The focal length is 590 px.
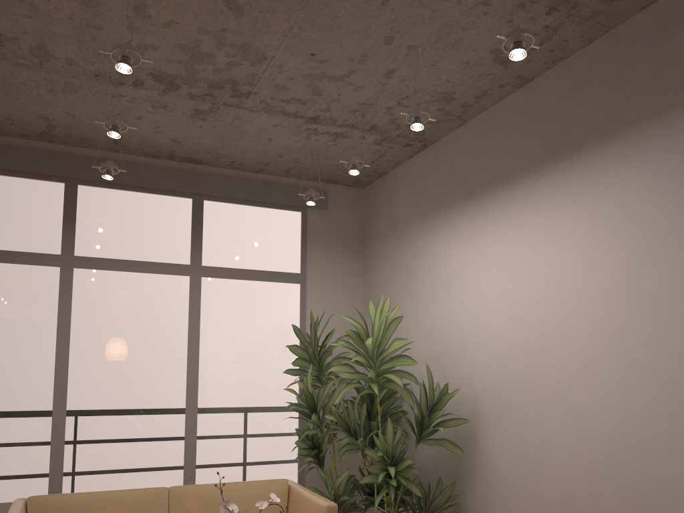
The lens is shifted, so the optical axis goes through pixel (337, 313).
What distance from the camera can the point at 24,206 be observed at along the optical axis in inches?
183

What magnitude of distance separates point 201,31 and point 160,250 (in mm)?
2239

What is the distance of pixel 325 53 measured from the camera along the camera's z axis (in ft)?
11.1

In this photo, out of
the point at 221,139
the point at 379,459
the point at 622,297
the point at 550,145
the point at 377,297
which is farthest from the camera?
the point at 377,297

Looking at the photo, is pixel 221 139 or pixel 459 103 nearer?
pixel 459 103

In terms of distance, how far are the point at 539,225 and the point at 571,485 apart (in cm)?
152

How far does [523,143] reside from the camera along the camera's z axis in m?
3.74

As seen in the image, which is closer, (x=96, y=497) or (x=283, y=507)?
(x=96, y=497)

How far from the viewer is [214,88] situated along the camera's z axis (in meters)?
3.82

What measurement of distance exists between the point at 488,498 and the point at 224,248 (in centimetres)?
302

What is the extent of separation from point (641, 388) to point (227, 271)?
3.50 metres

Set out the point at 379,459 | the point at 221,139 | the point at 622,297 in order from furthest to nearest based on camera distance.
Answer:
the point at 221,139
the point at 379,459
the point at 622,297

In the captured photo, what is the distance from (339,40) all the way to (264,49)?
441mm

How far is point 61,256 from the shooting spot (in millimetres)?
4712

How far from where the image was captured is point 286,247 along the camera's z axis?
5.50 meters

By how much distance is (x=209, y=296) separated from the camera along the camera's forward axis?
517cm

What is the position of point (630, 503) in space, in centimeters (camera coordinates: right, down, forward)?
(144, 93, 291)

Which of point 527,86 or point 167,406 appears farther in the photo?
point 167,406

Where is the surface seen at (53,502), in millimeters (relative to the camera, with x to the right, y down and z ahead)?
(-1672, 1111, 3469)

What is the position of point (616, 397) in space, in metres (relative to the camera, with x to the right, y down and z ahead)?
(1.42, 0.43, 3.01)

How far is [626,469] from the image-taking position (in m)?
2.93

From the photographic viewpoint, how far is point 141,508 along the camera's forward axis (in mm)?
3636

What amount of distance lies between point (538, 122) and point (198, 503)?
126 inches
